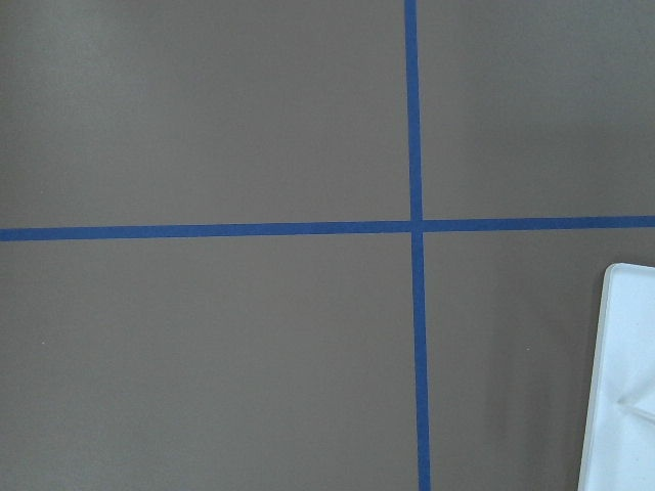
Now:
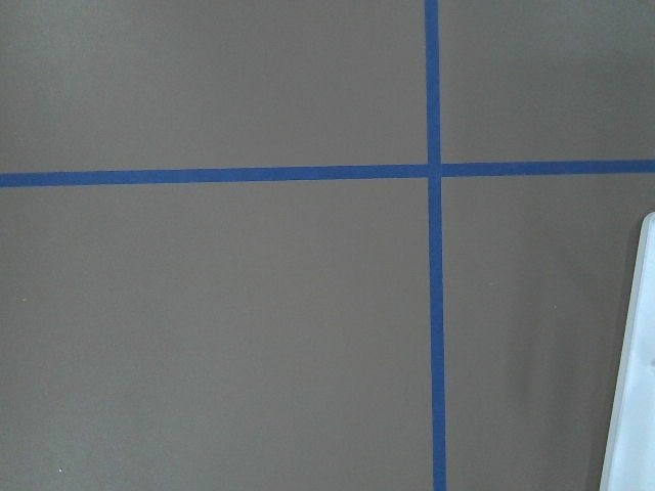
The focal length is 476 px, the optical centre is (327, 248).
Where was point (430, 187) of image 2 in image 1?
[413, 241]
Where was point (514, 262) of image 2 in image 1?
[490, 309]
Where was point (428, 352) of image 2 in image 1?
[413, 392]
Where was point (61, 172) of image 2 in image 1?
[80, 227]
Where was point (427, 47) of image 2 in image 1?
[409, 117]
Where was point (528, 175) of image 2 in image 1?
[501, 230]
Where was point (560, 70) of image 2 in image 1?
[527, 137]
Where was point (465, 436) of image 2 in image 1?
[447, 470]
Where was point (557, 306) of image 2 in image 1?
[530, 349]
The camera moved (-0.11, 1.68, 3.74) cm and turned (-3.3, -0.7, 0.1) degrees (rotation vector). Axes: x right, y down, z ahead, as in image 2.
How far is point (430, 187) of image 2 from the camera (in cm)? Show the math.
In image 1: (413, 241)
Lens distortion: small
Without the rotation = (413, 241) rotated by (3.3, 0.7, -0.1) degrees = (419, 213)
Shift in y = 213 - 187 = 26 px
Pixels from centre = 213 - 248 = -35 px
Depth = (focal length * move down - pixels from centre * move ahead) / shift = (476 * 1.68 - (-35) * 3.74) / 26 = (799.68 - (-130.9)) / 26 = 930.58 / 26 = 35.8 cm
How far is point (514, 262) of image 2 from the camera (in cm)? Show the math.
In image 1: (490, 309)
Lens distortion: small
Without the rotation = (490, 309) rotated by (3.3, 0.7, -0.1) degrees = (496, 281)
Shift in y = 281 - 262 = 19 px
Pixels from centre = 281 - 248 = 33 px
Depth = (focal length * move down - pixels from centre * move ahead) / shift = (476 * 1.68 - 33 * 3.74) / 19 = (799.68 - 123.42) / 19 = 676.26 / 19 = 35.6 cm
